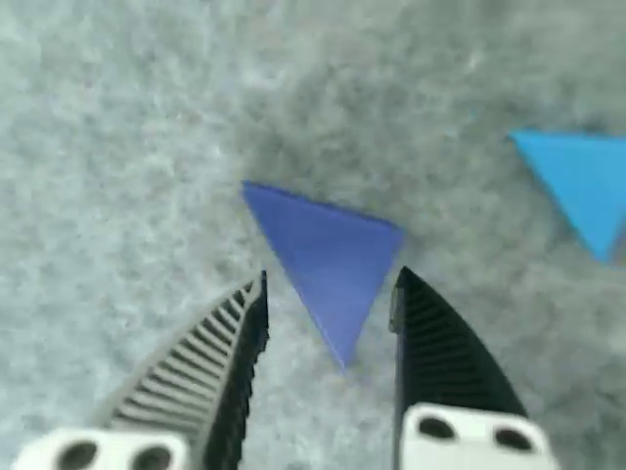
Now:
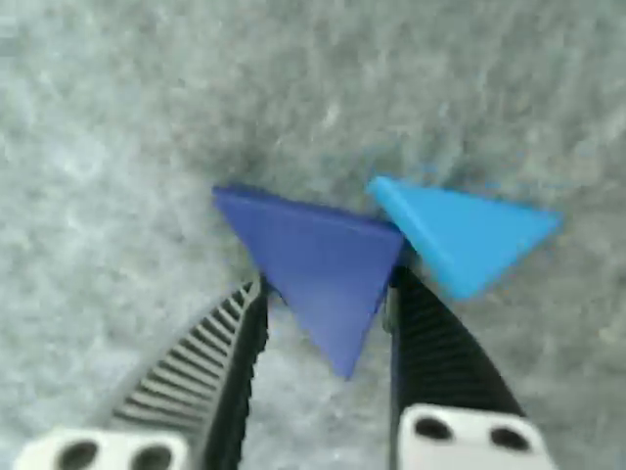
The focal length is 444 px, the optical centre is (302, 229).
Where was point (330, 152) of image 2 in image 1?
[459, 96]
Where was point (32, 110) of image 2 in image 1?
[205, 40]
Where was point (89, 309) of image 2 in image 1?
[210, 244]
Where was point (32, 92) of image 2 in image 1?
[209, 23]
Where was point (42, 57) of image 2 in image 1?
out of view
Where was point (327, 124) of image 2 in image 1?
[461, 70]
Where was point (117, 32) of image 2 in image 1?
out of view
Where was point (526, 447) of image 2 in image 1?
on the gripper
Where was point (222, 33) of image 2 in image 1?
out of view
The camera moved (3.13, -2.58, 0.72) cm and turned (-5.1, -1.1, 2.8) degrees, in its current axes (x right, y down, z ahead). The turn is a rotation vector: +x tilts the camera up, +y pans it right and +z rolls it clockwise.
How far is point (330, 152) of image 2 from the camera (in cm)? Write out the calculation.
In image 1: (459, 96)
Lens distortion: small
Without the rotation = (459, 96) rotated by (5.1, 1.1, -2.8) degrees = (466, 42)
Parallax in x = 466 - 330 = 136 px
Pixels from centre = 466 - 302 = 164 px
Depth = (focal length × move right - pixels from centre × move ahead) / parallax = (444 × 3.13 - 164 × 0.72) / 136 = (1389.72 - 118.08) / 136 = 1271.64 / 136 = 9.4 cm
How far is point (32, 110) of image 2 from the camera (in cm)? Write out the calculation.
In image 1: (205, 40)
Lens distortion: small
Without the rotation = (205, 40) rotated by (5.1, 1.1, -2.8) degrees = (199, -3)
Parallax in x = 199 - 32 = 167 px
Pixels from centre = 199 - 302 = -103 px
Depth = (focal length × move right - pixels from centre × move ahead) / parallax = (444 × 3.13 - (-103) × 0.72) / 167 = (1389.72 - (-74.16)) / 167 = 1463.88 / 167 = 8.8 cm
